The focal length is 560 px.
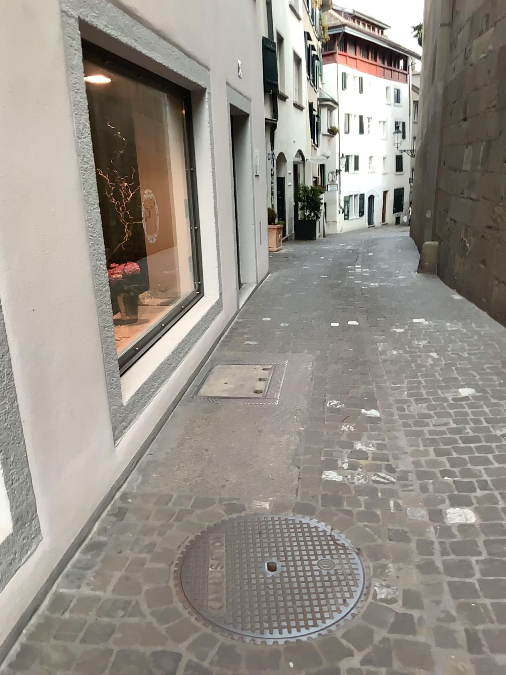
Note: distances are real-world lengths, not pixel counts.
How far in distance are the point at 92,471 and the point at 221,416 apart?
1.17 meters

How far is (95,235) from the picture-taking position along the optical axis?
7.96 feet

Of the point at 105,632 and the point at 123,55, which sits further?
the point at 123,55

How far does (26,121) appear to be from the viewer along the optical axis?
73.7 inches

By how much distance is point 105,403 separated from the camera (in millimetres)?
2566

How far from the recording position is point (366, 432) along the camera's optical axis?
3.19 metres

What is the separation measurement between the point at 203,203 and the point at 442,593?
367 cm

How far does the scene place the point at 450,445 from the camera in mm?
2971

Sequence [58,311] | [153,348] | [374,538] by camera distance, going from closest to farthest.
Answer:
[58,311] < [374,538] < [153,348]

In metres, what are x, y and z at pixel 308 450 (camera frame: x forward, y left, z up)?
(3.01, -0.29, -0.62)

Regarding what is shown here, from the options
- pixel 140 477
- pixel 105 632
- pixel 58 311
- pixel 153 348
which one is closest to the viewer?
pixel 105 632

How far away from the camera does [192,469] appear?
2.83m

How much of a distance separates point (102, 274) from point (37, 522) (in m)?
1.08

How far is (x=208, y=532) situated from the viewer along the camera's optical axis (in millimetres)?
2334

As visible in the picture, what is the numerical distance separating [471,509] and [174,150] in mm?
3423

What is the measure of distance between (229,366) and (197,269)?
1.07 metres

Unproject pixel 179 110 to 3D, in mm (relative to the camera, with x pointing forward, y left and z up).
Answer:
(4512, 603, 1809)

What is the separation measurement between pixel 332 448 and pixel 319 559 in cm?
92

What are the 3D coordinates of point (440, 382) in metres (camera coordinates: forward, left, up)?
(3.83, -1.27, -0.32)

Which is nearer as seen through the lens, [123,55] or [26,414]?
[26,414]

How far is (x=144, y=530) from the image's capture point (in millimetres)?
2355

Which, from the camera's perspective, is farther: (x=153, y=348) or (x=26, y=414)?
(x=153, y=348)

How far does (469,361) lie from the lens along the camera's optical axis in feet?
13.7
